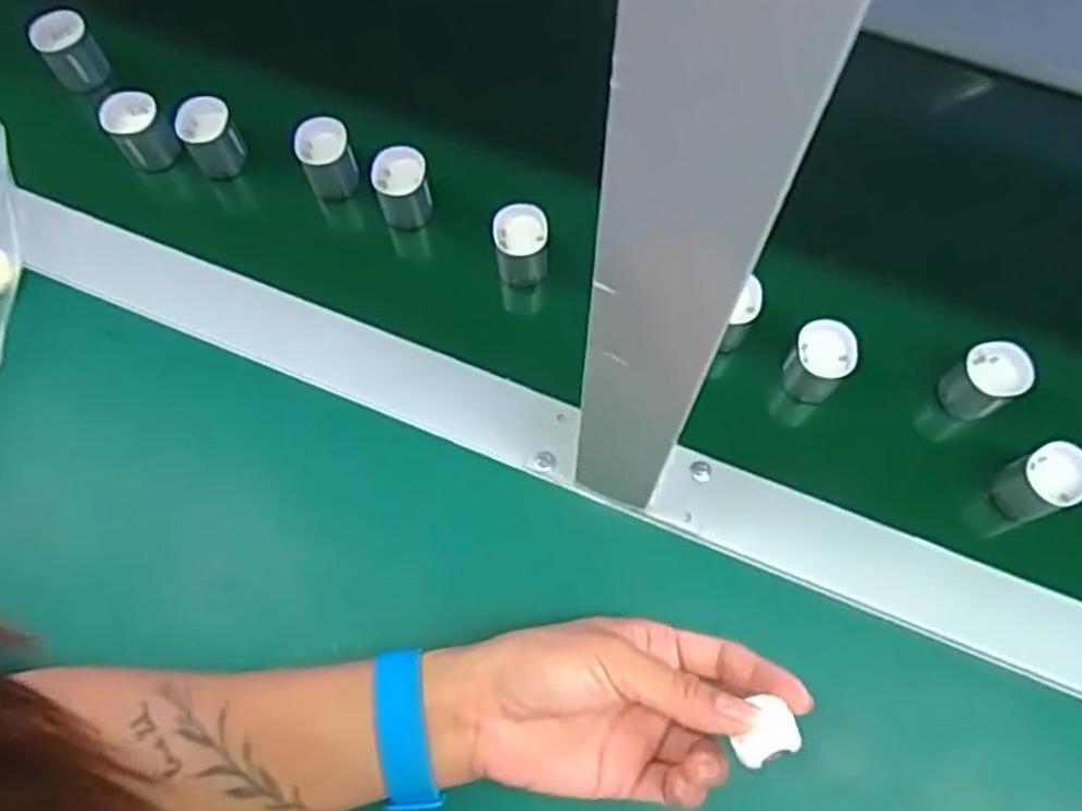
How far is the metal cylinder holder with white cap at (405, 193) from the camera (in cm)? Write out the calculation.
Endpoints: (401, 145), (401, 230)
True size ≈ 4.8 cm
Size in the image = 230 - 145 = 85 px
Focal length ≈ 860 px
Distance = focal length * true size / size in the image = 860 * 4.8 / 85 = 48.6 cm
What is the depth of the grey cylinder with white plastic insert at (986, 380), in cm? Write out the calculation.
Endpoints: (939, 404), (1028, 353)
True size ≈ 5.1 cm
Size in the image = sqrt((1028 - 939)^2 + (404 - 353)^2) = 103 px
Distance = focal length * true size / size in the image = 860 * 5.1 / 103 = 42.6 cm
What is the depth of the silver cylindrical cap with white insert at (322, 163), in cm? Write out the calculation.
Endpoints: (313, 117), (339, 201)
True size ≈ 5.0 cm
Size in the image = sqrt((339 - 313)^2 + (201 - 117)^2) = 88 px
Distance = focal length * true size / size in the image = 860 * 5.0 / 88 = 48.9 cm
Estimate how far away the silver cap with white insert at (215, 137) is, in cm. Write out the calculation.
Endpoints: (191, 96), (228, 179)
True size ≈ 5.3 cm
Size in the image = sqrt((228 - 191)^2 + (179 - 96)^2) = 91 px
Distance = focal length * true size / size in the image = 860 * 5.3 / 91 = 50.1 cm
